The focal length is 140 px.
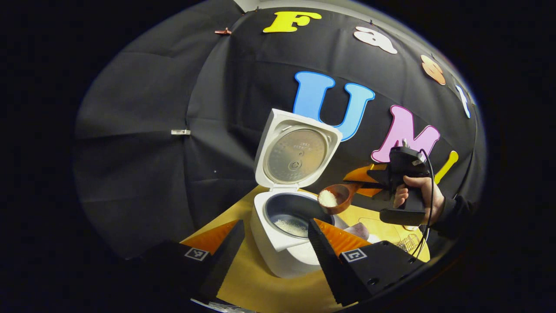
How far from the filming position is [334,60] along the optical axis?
1.286ft

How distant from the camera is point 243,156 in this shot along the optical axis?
744 mm

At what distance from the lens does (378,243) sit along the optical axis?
0.208 ft

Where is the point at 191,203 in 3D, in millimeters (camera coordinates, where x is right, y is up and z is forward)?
(-487, -275, 644)

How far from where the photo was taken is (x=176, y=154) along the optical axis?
53.0 centimetres

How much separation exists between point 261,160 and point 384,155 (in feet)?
1.772

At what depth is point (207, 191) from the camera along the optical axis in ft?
2.334

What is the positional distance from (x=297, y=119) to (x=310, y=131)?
0.063 metres

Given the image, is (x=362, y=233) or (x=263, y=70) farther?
(x=263, y=70)

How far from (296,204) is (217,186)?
51.8cm

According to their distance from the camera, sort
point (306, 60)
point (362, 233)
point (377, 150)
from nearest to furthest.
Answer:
point (362, 233) → point (306, 60) → point (377, 150)

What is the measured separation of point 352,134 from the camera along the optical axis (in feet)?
1.663

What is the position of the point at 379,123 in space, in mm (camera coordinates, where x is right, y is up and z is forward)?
(417, 174, 443)

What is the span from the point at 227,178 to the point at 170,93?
2.009 feet

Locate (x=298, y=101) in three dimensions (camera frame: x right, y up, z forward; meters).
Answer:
(0.086, 0.273, 0.521)

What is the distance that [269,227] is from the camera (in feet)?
0.892

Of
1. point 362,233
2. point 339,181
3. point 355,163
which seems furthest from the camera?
point 339,181

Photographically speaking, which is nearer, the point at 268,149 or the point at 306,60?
the point at 268,149

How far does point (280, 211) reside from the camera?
429 mm

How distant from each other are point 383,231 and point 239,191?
873mm

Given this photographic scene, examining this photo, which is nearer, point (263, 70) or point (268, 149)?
point (268, 149)

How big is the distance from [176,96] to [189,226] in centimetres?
80.9

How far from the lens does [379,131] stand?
45.8 centimetres
